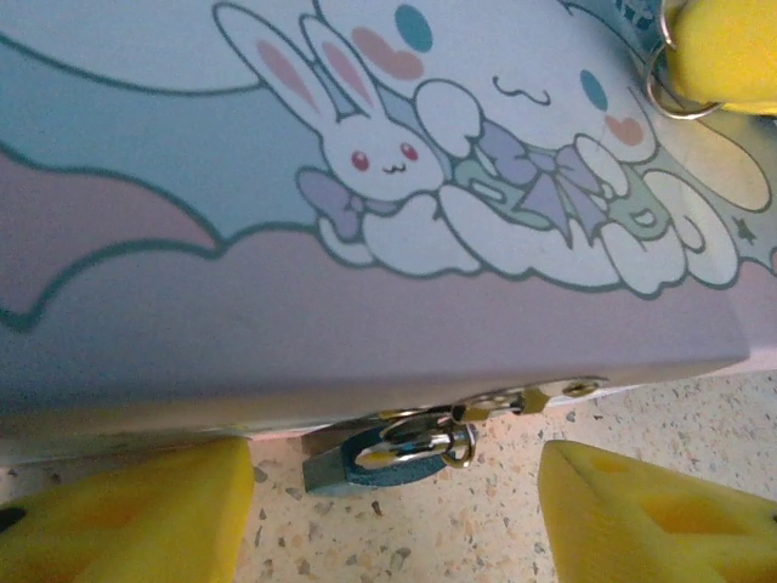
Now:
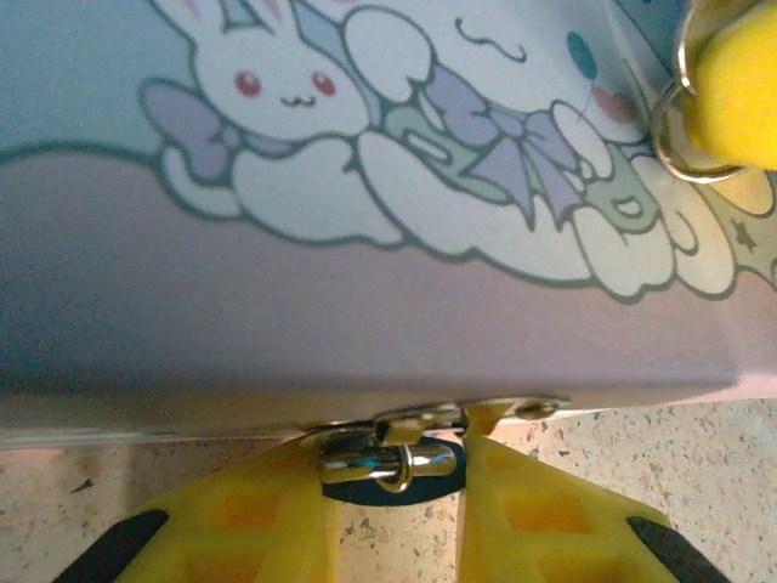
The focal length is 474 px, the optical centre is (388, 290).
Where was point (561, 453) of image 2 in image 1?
[595, 417]
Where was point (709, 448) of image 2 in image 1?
[735, 423]
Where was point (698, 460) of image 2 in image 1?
[725, 433]
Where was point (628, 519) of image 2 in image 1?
on the gripper
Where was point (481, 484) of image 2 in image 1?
moved
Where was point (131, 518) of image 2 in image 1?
on the gripper
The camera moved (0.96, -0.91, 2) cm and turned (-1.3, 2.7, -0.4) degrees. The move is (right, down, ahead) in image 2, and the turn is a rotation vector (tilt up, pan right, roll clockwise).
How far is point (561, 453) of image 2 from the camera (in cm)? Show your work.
In image 1: (595, 417)
Lens distortion: small
With the camera's turn undone = (595, 417) rotated by (1.3, -2.7, 0.4) degrees = (567, 405)
Disparity in y = 405 − 453 = -48 px
Pixels from centre = 405 − 290 = 115 px
Depth = (focal length × move down − pixels from centre × move ahead) ÷ disparity = (474 × (-0.91) − 115 × 2) ÷ (-48) = (-431.34 − 230) ÷ (-48) = -661.34 ÷ (-48) = 13.8 cm
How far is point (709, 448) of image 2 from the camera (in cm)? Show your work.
In image 1: (735, 423)
Lens distortion: small
With the camera's turn undone = (735, 423) rotated by (1.3, -2.7, 0.4) degrees = (699, 410)
Disparity in y = 410 − 448 = -38 px
Pixels from centre = 410 − 290 = 120 px
Depth = (focal length × move down − pixels from centre × move ahead) ÷ disparity = (474 × (-0.91) − 120 × 2) ÷ (-38) = (-431.34 − 240) ÷ (-38) = -671.34 ÷ (-38) = 17.7 cm
